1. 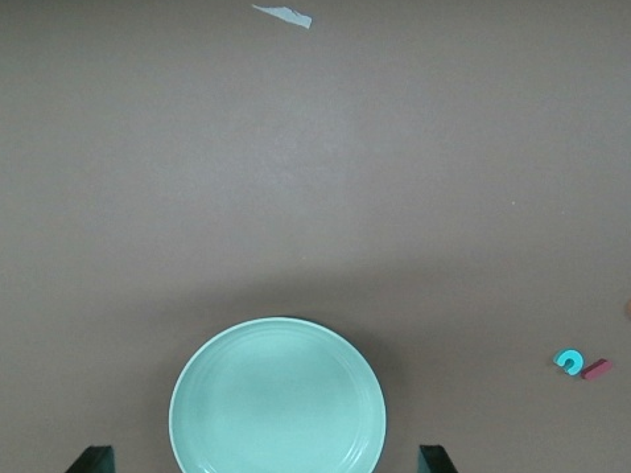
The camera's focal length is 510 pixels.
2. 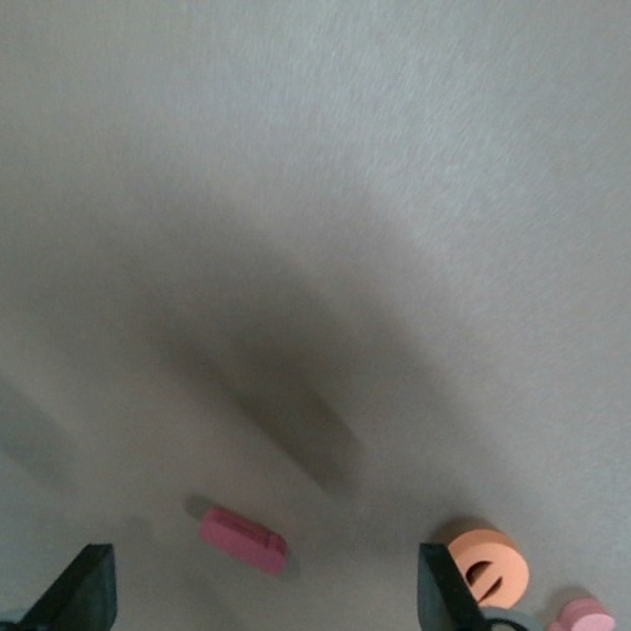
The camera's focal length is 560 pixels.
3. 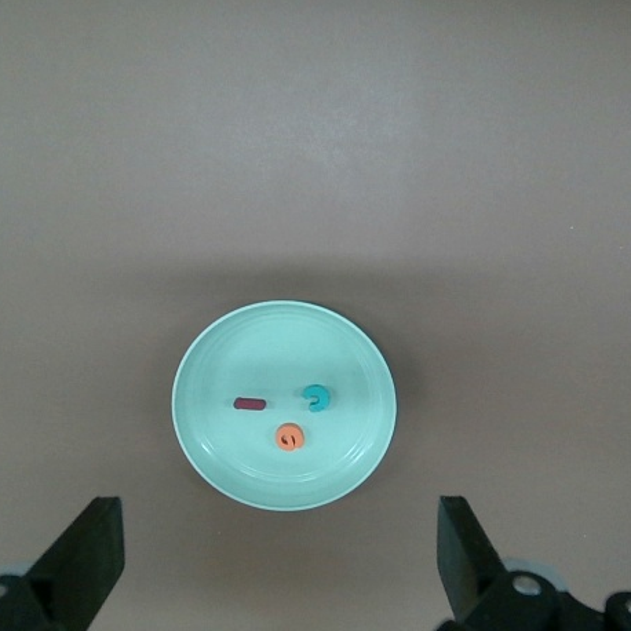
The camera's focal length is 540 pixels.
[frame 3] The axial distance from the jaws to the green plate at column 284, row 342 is 0.32 m.
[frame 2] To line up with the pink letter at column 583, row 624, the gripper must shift right.
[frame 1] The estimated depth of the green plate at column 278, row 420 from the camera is 0.49 m.
